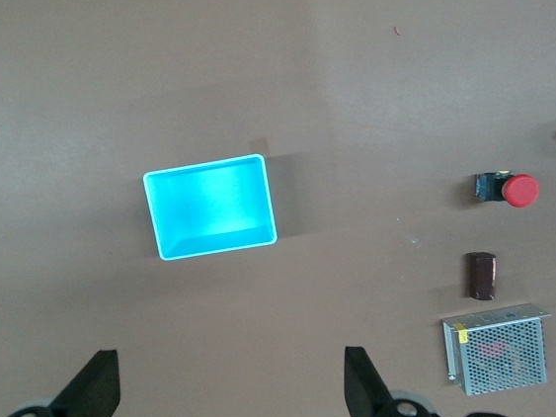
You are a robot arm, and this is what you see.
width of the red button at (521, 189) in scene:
0.039 m
